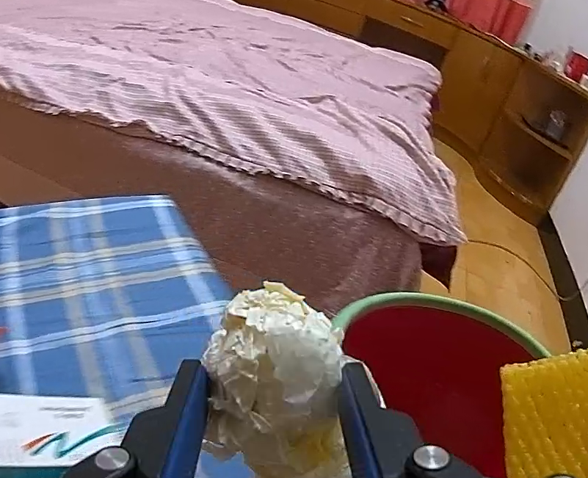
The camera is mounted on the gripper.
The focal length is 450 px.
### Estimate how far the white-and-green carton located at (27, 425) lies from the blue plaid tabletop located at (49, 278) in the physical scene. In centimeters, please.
15.8

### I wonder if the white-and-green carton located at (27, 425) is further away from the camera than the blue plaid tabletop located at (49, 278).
no

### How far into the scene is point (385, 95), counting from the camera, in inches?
47.9

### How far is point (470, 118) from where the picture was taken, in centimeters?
268.1

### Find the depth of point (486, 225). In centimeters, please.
203.9

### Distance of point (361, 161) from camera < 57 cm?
no

